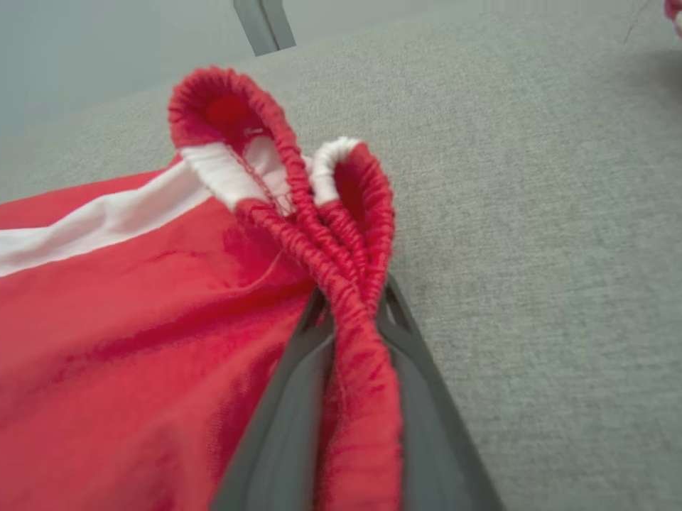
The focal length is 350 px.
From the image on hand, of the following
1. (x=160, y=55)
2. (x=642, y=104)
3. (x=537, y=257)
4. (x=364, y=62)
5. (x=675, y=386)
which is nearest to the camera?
(x=675, y=386)

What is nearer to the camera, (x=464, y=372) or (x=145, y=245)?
(x=464, y=372)

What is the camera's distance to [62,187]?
0.756 ft

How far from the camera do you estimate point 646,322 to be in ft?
0.315

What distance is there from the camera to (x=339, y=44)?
26.9 centimetres

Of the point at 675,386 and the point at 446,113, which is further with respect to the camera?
the point at 446,113

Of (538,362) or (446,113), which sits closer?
(538,362)

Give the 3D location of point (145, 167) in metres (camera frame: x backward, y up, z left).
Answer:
(-0.212, 0.053, 0.118)

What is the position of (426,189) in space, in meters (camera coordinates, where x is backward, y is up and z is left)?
(-0.143, 0.027, -0.035)

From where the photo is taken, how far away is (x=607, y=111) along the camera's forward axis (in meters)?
0.145

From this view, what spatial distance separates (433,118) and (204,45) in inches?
22.62

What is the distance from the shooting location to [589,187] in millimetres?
125

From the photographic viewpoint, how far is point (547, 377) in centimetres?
9.5

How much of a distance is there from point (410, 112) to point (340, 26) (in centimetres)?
48.8

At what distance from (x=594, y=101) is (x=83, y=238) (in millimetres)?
236

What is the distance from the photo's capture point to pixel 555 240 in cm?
11.6

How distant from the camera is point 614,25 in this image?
0.615 feet

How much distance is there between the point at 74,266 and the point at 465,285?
16.2 cm

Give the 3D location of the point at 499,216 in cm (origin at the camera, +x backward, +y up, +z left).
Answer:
(-12.7, 1.4, -5.8)

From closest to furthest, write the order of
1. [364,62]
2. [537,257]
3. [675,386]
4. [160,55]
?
[675,386], [537,257], [364,62], [160,55]

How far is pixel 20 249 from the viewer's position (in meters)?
0.162

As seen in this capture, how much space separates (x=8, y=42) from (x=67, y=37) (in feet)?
0.368
